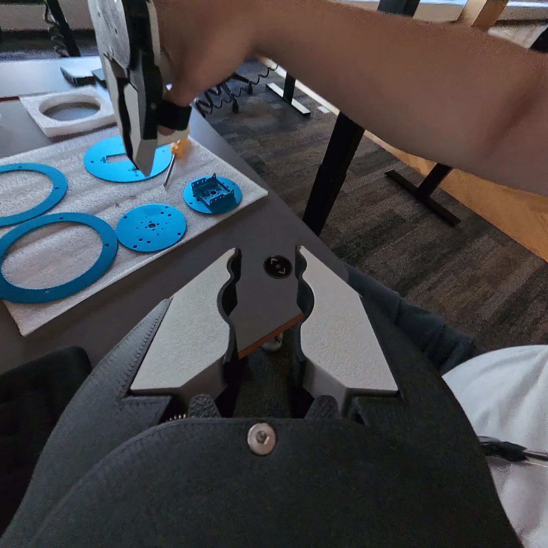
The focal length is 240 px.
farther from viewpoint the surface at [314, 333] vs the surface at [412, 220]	The surface at [412, 220].
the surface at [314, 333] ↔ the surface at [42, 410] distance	213 mm.
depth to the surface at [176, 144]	371 mm.
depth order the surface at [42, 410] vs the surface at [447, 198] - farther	The surface at [447, 198].
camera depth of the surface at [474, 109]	191 mm.
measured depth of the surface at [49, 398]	173 mm.
